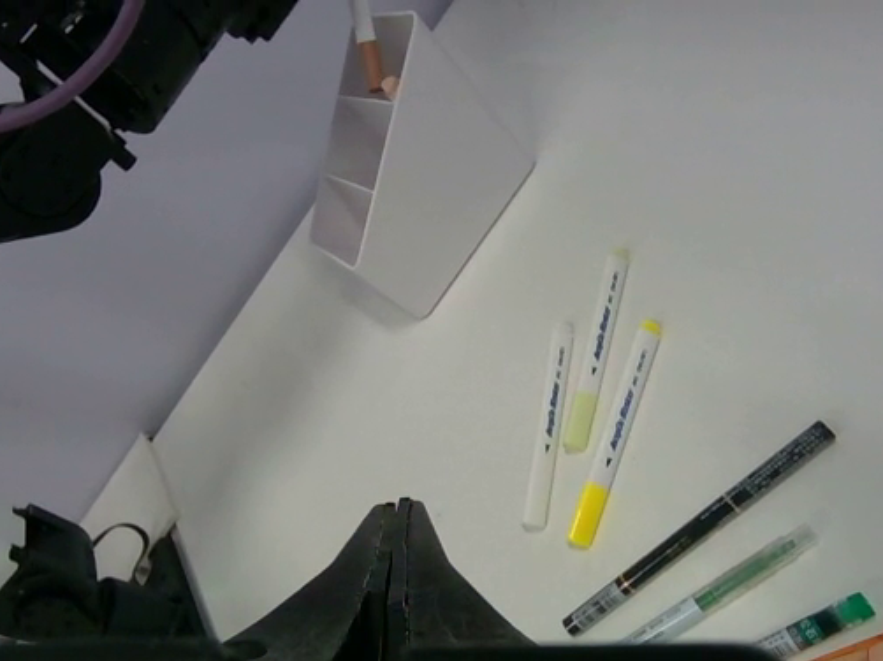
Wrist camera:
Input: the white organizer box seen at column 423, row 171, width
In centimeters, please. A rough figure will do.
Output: Somewhere near 14 centimeters.
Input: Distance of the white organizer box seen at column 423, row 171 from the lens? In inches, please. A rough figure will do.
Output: Maybe 18 inches.
